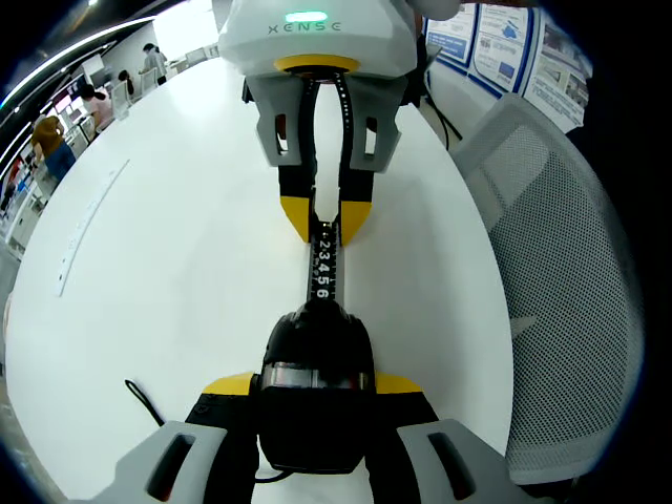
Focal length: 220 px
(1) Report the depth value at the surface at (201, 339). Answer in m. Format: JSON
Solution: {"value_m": 0.15}
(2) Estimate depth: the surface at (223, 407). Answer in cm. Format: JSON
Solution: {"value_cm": 7}
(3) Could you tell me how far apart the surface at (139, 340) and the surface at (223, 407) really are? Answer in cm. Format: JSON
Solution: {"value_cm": 15}
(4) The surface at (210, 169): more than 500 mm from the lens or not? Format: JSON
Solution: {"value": false}
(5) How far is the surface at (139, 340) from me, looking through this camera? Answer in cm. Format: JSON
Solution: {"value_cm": 14}
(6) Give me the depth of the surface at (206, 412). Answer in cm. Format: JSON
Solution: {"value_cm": 6}
